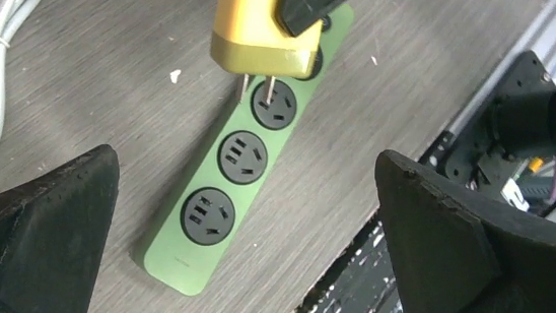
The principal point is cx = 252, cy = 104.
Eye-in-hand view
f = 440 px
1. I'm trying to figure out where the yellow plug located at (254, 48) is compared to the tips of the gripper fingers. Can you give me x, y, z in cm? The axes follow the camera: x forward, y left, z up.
(2.2, -0.3, 4.0)
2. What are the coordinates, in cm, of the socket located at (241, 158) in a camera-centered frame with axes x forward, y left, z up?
(29.4, 0.7, -3.6)
